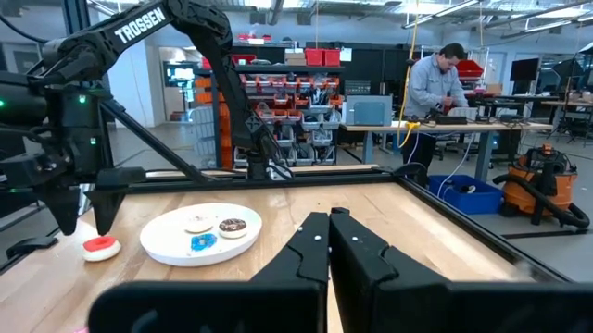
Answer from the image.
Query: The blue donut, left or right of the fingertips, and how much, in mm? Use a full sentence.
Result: The horizontal offset in the image from the tool tip to the blue donut is 157 mm to the left.
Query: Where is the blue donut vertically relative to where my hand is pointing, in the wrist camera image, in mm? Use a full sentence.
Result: In gripper coordinates, the vertical delta from the gripper's pointing axis to the blue donut is 217 mm down.
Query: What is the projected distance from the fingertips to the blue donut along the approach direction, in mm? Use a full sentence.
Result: The axial distance from the jaws to the blue donut is 301 mm.
